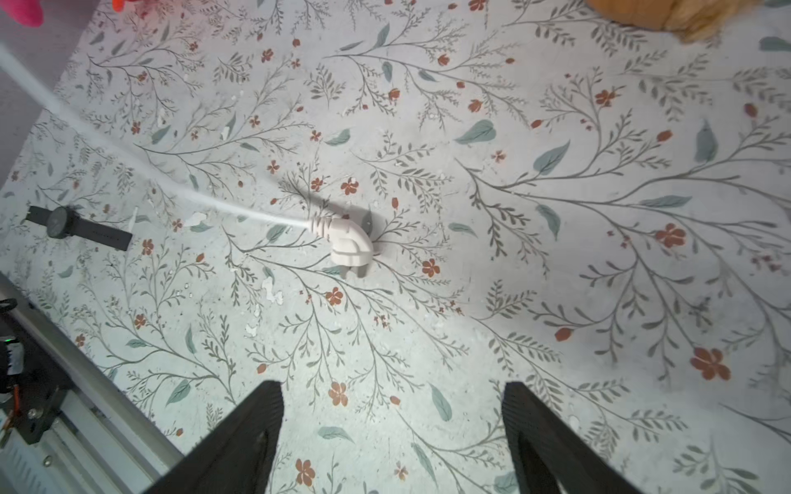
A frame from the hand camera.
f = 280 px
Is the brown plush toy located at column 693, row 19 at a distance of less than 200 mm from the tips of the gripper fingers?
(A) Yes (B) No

(B)

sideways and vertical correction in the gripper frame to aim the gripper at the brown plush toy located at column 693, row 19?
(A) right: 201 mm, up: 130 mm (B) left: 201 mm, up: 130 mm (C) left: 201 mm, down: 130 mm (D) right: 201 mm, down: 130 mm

(A)

